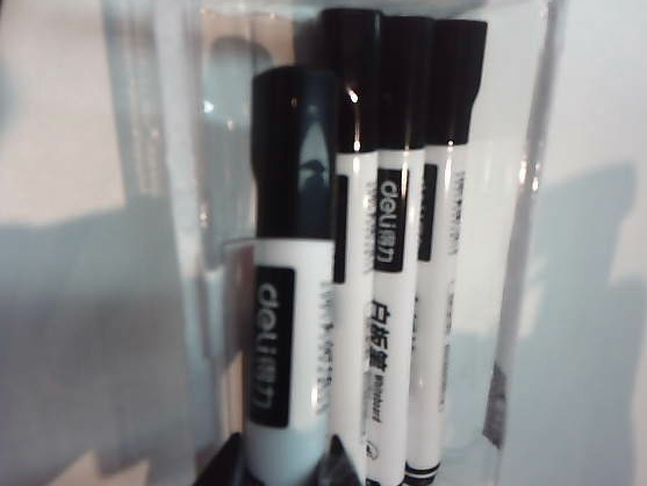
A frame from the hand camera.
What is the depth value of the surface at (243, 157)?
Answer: 125 mm
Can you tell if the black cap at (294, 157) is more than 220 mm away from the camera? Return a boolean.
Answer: false
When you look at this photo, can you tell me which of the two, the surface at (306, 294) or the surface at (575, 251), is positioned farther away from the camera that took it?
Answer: the surface at (575, 251)
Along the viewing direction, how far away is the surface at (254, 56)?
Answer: 120 mm
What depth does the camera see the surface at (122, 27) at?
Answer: 105 mm
